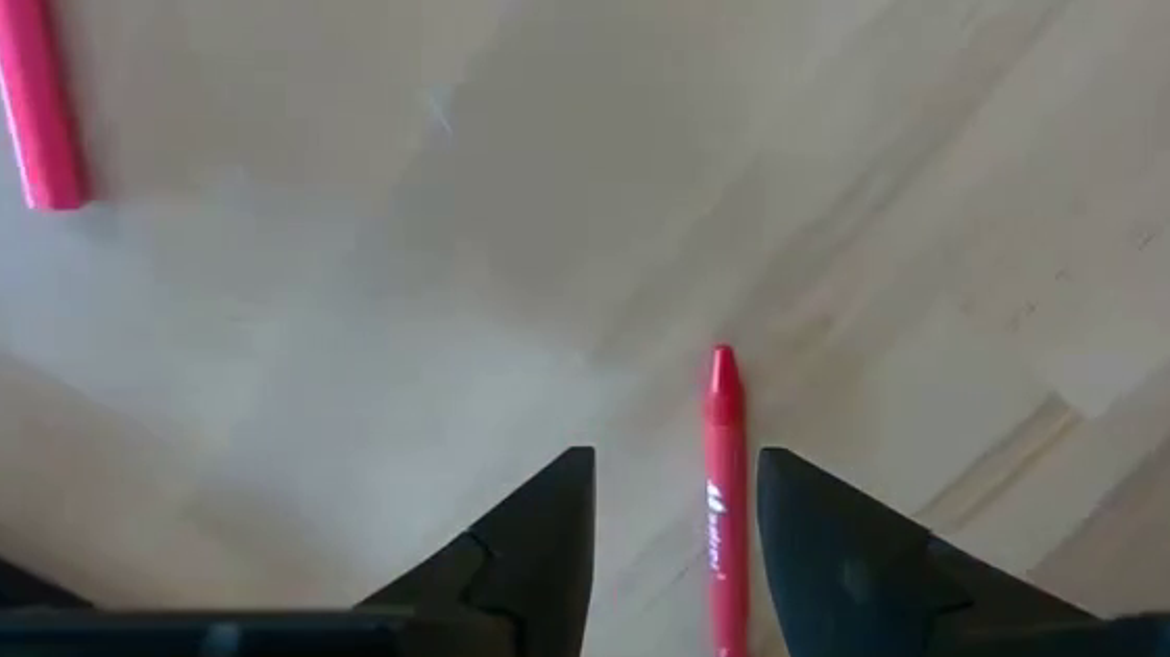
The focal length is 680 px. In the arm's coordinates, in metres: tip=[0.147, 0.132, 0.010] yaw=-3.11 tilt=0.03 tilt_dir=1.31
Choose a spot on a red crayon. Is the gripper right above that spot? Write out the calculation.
Red crayon: at (724, 514)
Spot straight below the gripper: (678, 412)
Error right in the picture ≈ 0.010 m
Error up in the picture ≈ -0.023 m
Picture right, in the arm's axes = (cos(yaw), sin(yaw)) = (cos(-3.11), sin(-3.11)) = (-1.000, -0.032)
Picture up, in the arm's axes = (-sin(yaw), cos(yaw)) = (0.032, -1.000)
Move = error right × picture right + error up × picture up = 0.010 × (-1.000, -0.032) + (-0.023) × (0.032, -1.000) = (-0.011, 0.023) m
Target = tip + move = (0.147, 0.132) + (-0.011, 0.023) = (0.136, 0.155) m
Distance to move = √((-0.011)² + 0.023²) = 0.025 m
Lined up (within 0.02 m)? 0.025 ≥ 0.02, so no
